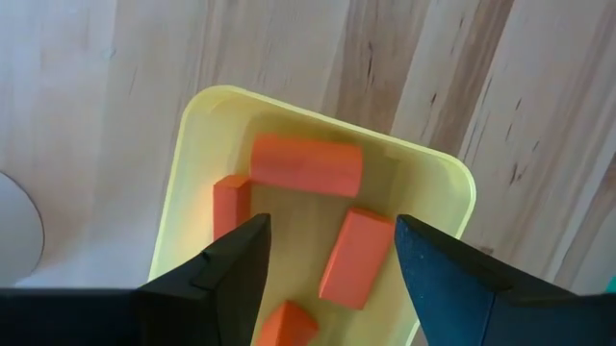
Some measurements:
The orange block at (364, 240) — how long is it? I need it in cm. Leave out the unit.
6.0
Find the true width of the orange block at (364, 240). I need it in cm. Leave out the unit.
3.0
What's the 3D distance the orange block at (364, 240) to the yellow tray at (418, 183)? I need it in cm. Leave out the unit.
5.1
